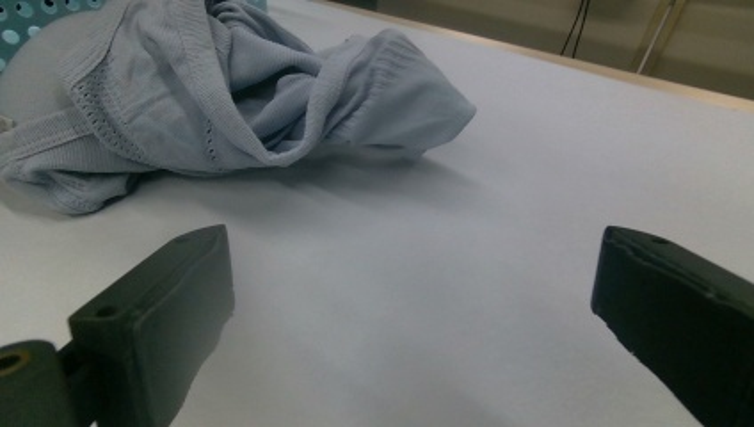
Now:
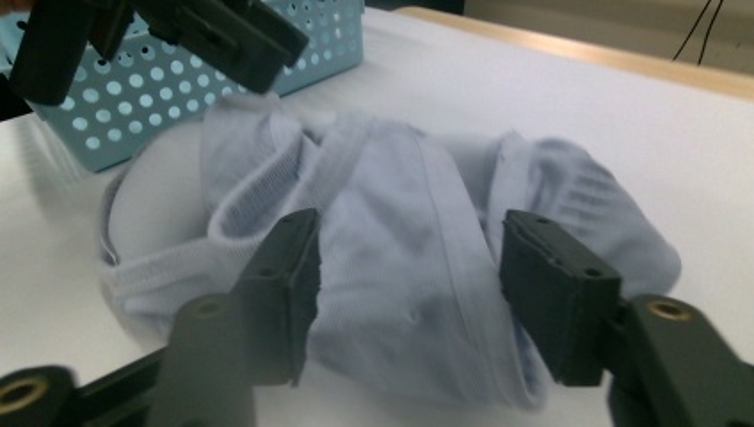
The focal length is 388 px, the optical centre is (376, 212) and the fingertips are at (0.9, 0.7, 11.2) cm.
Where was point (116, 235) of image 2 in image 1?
[8, 103]
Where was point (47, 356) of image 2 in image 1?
out of view
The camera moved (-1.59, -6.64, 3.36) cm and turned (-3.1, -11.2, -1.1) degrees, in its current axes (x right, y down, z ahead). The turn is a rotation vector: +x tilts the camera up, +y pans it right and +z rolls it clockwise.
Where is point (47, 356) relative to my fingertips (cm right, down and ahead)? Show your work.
Match in image 1: out of view, so can't triangulate
Depth ≈ 17.9 cm
Right of the camera ≈ -15.4 cm
Down from the camera ≈ 6.7 cm
Offset = (right, down, depth) − fingertips = (-15.4, 6.7, 17.9) − (0.9, 0.7, 11.2) = (-16.3, 6.0, 6.7) cm
If I closed now, would that point be between the fingertips? no
